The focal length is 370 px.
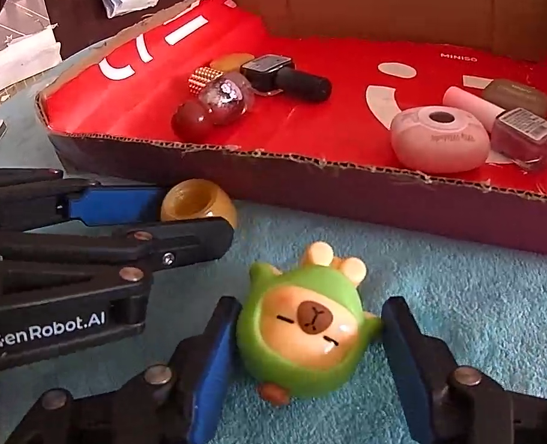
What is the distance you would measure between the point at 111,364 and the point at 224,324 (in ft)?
0.208

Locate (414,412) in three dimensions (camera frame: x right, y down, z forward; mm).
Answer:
(32, 46, 74)

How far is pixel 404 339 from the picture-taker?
0.292 ft

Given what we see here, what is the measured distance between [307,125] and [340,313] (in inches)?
5.75

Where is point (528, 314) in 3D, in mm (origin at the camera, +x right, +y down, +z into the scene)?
(96, 37, 113)

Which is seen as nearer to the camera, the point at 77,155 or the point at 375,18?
the point at 77,155

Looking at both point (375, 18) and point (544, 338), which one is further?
point (375, 18)

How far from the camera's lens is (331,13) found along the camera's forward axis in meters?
0.325

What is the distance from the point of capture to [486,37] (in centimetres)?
27.3

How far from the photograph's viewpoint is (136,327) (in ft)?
0.303

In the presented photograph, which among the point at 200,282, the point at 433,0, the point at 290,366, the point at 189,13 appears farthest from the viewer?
the point at 189,13

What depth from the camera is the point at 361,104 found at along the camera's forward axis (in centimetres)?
22.9

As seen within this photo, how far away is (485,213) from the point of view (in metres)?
0.119

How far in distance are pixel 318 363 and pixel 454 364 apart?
0.118ft

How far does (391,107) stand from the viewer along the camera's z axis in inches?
8.78

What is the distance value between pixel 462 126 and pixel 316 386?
0.137 metres

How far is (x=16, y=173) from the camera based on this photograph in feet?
0.481

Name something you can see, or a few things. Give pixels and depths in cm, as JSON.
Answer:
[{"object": "green rubber capybara-faced toy", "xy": [303, 336], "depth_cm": 9.5}]
